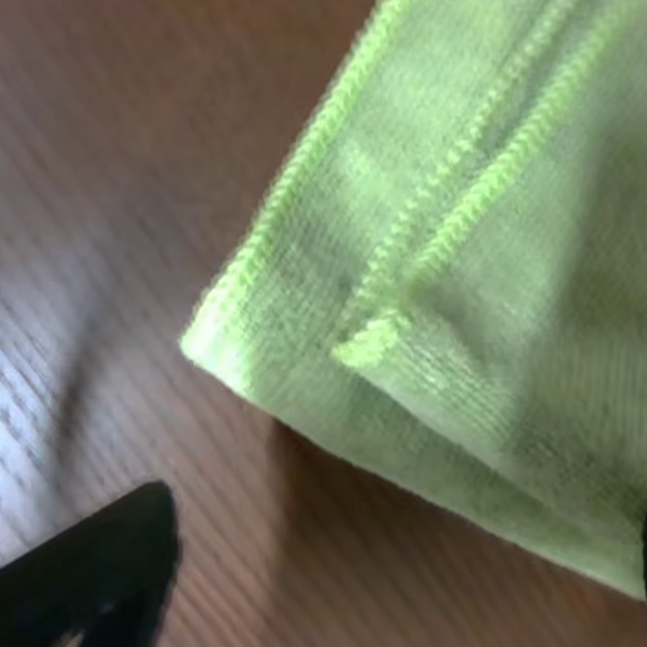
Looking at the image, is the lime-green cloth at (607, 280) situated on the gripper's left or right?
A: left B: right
B
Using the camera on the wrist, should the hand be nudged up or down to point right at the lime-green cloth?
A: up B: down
A
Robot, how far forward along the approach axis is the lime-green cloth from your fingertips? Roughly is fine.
2 inches.
